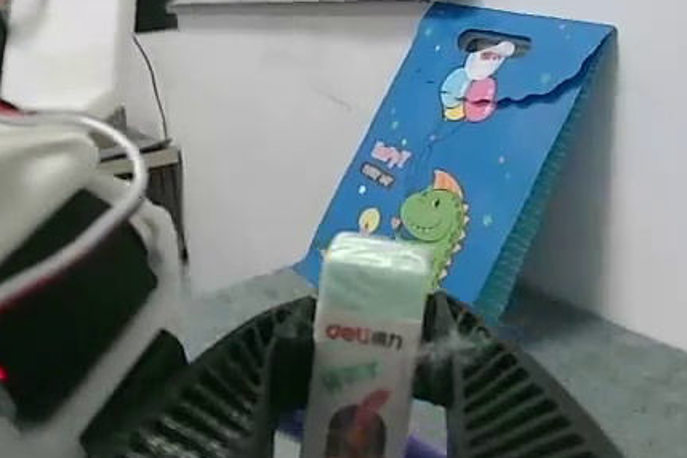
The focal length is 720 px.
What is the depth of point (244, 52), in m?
0.901
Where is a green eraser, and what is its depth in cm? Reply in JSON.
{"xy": [357, 415], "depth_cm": 11.7}
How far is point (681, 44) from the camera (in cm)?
46.2
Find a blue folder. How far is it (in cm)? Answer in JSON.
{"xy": [476, 159], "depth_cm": 52.3}
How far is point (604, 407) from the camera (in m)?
0.443
